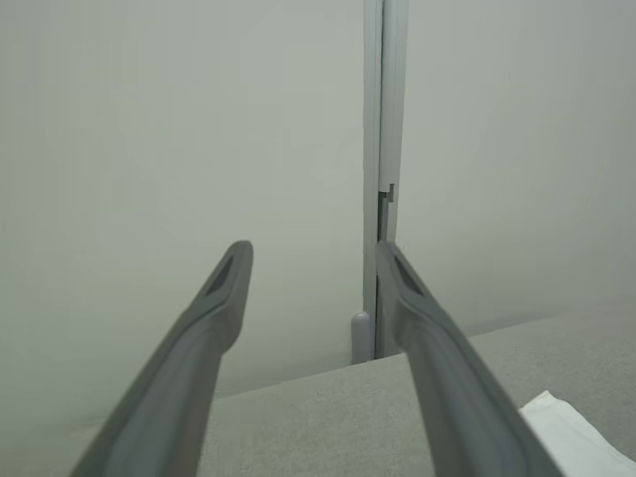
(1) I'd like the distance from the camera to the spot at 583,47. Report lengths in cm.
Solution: Roughly 56.5 centimeters.
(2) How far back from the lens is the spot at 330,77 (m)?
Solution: 0.497 meters.
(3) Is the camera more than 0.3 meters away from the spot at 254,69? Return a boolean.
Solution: true
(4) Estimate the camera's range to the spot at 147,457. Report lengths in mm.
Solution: 51 millimeters, roughly.
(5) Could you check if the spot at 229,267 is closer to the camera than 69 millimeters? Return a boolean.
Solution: false
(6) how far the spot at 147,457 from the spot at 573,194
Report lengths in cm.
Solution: About 85.4 centimeters apart.
